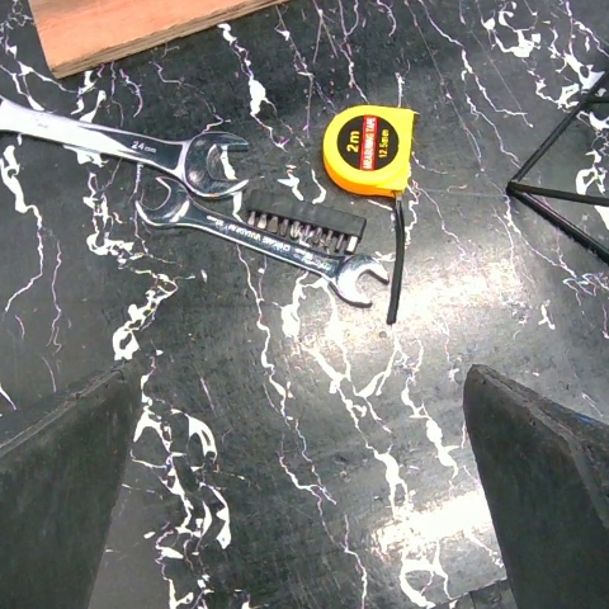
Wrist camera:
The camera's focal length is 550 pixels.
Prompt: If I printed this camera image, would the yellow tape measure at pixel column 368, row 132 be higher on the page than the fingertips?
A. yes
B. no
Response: A

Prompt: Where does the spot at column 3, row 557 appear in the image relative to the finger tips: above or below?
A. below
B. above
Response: A

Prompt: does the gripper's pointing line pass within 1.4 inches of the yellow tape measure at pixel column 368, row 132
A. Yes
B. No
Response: B

